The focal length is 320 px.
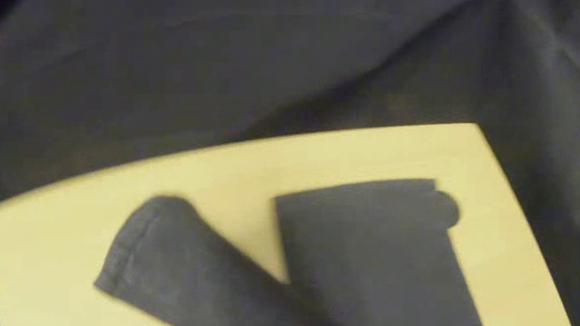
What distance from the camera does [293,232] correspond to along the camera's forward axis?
36.0cm

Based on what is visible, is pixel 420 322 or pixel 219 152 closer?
pixel 420 322

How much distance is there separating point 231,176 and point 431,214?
27.0cm

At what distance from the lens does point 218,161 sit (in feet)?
1.374

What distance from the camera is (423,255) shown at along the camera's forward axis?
34.0 centimetres

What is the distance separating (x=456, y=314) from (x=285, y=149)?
0.329 m

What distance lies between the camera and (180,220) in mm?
367

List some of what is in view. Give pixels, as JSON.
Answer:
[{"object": "dark grey denim jeans", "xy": [205, 292]}]

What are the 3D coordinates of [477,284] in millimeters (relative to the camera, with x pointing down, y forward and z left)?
(174, 320, -232)

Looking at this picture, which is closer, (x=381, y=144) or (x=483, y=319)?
(x=483, y=319)

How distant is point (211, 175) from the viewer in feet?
1.328

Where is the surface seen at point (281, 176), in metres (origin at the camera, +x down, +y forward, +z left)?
(0.020, 0.408, 0.012)

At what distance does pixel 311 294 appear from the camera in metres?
0.317

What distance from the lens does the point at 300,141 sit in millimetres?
447

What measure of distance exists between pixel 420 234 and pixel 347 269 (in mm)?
112

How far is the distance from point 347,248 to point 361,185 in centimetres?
10.1

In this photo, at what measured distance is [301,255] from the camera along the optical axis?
34.3cm
